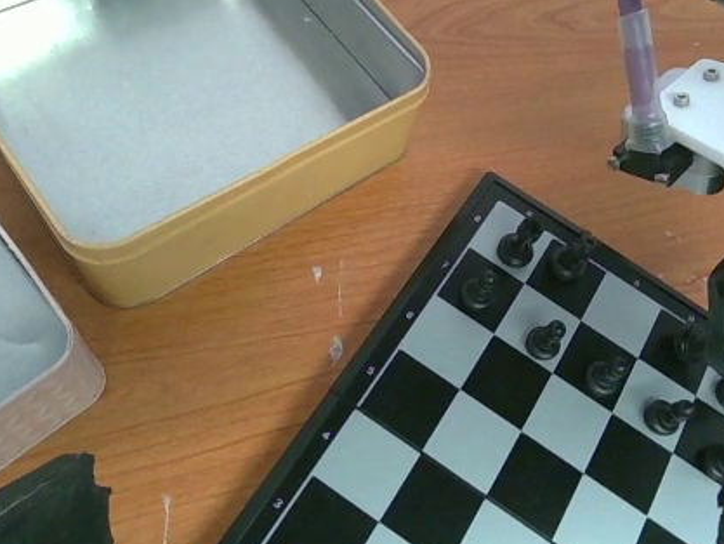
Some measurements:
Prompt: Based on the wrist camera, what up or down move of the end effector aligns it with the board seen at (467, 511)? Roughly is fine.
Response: The board is 137 mm down.

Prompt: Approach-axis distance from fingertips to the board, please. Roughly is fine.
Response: Roughly 132 mm ahead of the tips.

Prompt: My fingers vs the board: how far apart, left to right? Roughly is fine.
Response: That's 22 mm right.

